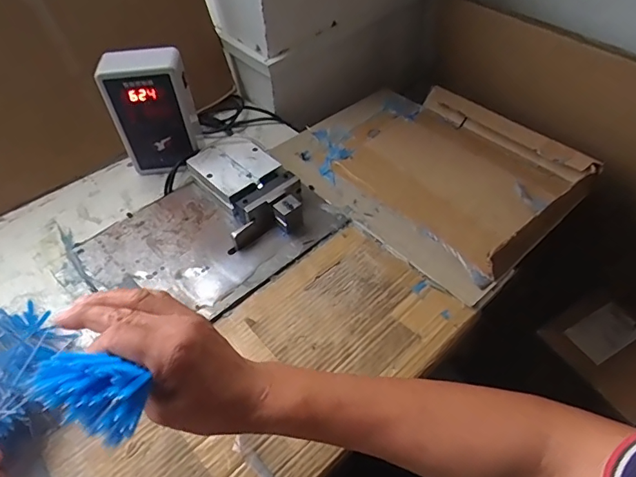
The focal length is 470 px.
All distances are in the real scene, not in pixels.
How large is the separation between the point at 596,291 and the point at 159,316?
0.83 m

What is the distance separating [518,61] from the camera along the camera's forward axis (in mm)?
788

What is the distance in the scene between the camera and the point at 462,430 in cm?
35.6

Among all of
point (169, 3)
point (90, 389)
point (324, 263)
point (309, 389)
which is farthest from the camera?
point (169, 3)

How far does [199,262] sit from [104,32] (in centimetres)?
41.1

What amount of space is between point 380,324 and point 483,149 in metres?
0.40

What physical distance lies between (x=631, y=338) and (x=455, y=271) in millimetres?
519

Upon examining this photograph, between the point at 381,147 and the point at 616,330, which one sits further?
the point at 616,330

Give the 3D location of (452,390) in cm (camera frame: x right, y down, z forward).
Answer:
(11.0, 12.5, 38.5)

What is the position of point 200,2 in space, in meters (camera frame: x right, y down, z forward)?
(-0.200, -0.401, 0.796)

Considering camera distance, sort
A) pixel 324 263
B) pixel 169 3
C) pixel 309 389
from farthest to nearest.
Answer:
pixel 169 3
pixel 324 263
pixel 309 389

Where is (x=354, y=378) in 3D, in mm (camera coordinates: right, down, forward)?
(29, 112, 373)

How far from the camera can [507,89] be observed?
0.86 metres

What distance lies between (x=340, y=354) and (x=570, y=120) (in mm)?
594

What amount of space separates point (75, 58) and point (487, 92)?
2.361 ft

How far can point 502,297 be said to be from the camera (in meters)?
0.98

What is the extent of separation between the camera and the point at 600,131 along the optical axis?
0.79 metres

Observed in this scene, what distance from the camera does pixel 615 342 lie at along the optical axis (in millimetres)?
872

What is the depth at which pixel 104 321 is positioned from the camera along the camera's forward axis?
1.149 ft

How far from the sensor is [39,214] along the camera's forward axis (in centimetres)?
71.6

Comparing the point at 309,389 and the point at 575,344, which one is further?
the point at 575,344

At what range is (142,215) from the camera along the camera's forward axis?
69.2cm

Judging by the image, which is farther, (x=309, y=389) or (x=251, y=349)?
(x=251, y=349)
